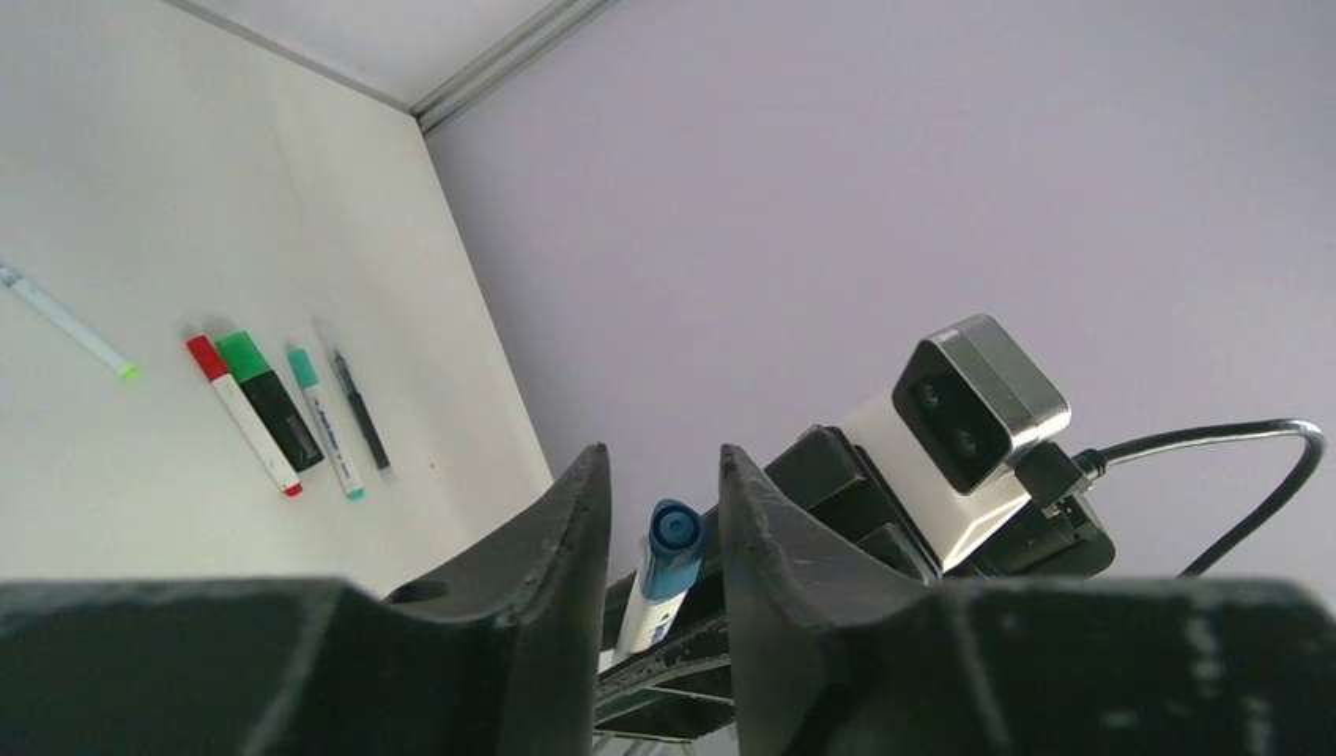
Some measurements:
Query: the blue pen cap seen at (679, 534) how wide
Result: 1.1 centimeters
